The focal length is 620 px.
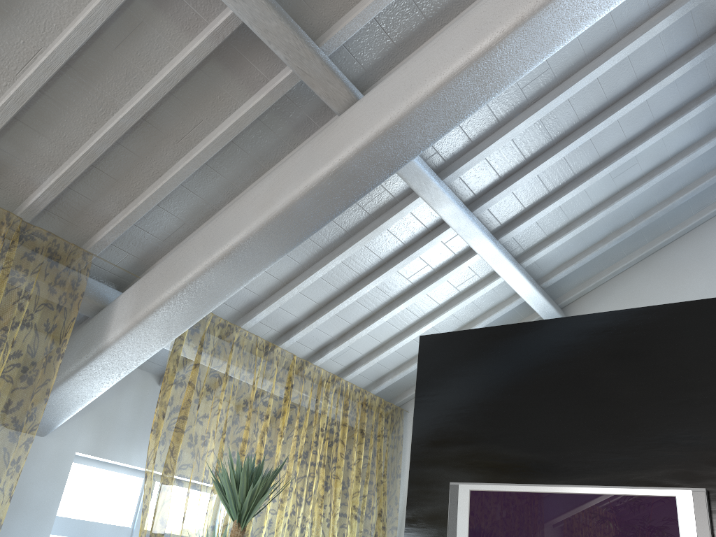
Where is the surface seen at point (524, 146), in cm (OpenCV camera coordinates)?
(109, -80, 407)

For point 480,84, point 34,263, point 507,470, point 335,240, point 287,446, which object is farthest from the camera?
point 287,446

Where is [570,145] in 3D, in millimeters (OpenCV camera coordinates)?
(1404, -814, 4088)

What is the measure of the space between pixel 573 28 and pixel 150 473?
36.4 ft

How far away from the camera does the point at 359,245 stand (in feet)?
14.0

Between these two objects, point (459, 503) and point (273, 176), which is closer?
point (273, 176)

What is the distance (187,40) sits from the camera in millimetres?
2991

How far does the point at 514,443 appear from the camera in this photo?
3566 millimetres

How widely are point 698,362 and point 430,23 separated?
224 centimetres

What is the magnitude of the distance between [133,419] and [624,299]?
409 centimetres

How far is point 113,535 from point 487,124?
3879mm

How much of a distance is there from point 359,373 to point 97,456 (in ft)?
7.19

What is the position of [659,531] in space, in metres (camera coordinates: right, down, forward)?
(1.42, 1.24, 2.93)

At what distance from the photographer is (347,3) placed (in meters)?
3.06

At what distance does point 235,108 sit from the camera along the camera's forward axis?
10.9ft

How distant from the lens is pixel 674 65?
3865 mm

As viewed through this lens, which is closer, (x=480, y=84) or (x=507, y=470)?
(x=480, y=84)

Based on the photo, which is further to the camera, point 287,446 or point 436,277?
point 287,446

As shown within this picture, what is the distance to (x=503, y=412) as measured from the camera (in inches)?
145

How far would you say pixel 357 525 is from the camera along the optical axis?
39.2 feet

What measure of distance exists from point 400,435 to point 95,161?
11313 millimetres

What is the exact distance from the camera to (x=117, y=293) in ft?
13.0

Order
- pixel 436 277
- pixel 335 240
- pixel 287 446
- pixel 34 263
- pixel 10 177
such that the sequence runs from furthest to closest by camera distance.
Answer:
pixel 287 446 → pixel 34 263 → pixel 436 277 → pixel 335 240 → pixel 10 177
